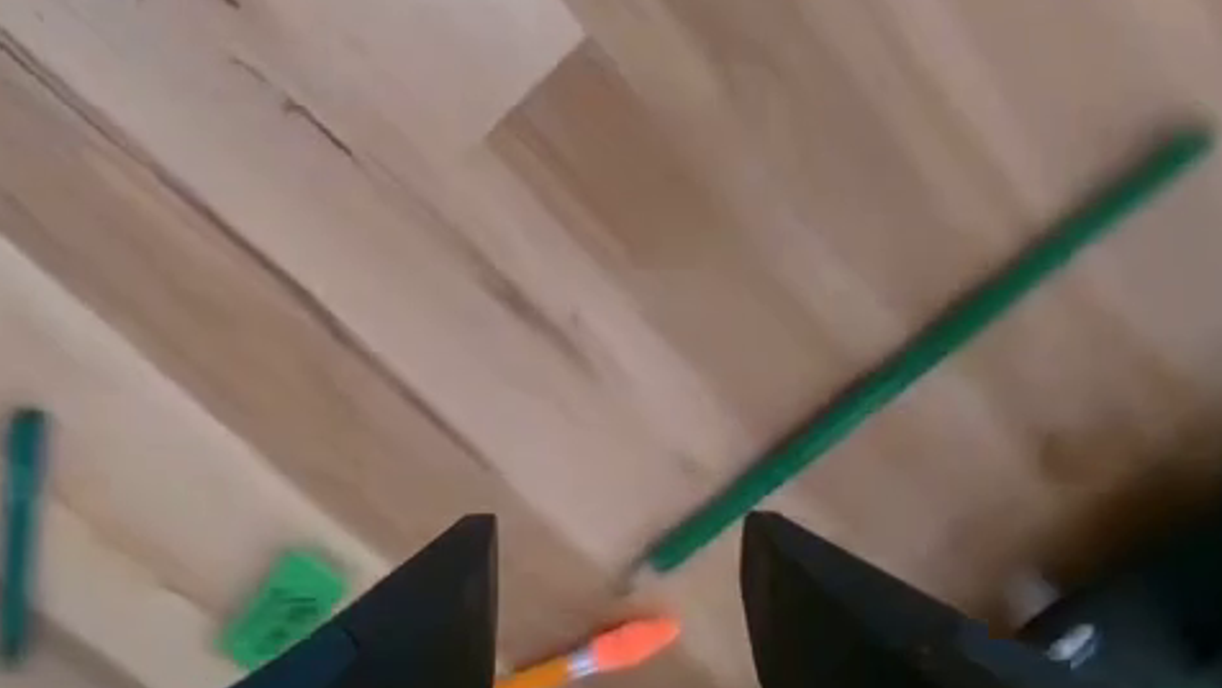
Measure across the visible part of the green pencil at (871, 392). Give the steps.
Physical size ≈ 16.7 cm
Endpoints: (647, 566), (1207, 132)
Apparent size = sqrt((1207 - 647)^2 + (566 - 132)^2) = 708 px
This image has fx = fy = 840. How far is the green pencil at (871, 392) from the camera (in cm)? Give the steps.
Distance from the camera = focal length * physical size / apparent size = 840 * 16.7 / 708 = 19.8 cm
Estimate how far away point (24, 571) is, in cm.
23.7
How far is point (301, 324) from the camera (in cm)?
20.6
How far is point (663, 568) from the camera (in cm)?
23.3
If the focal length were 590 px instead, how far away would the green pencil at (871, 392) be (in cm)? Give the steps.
Distance from the camera = focal length * physical size / apparent size = 590 * 16.7 / 708 = 13.9 cm
